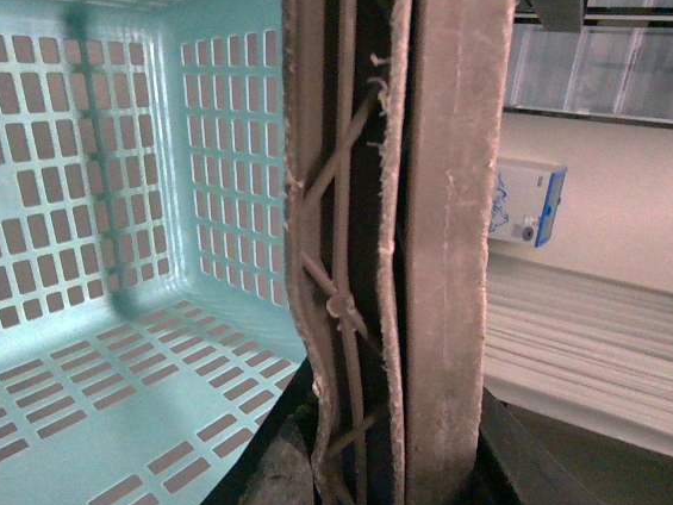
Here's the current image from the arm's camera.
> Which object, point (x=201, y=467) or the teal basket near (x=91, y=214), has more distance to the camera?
The teal basket near (x=91, y=214) is the farther one.
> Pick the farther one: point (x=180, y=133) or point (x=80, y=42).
The farther one is point (x=180, y=133).
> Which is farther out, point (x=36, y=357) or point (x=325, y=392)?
The more distant is point (x=36, y=357).
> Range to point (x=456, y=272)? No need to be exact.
About 75 millimeters.
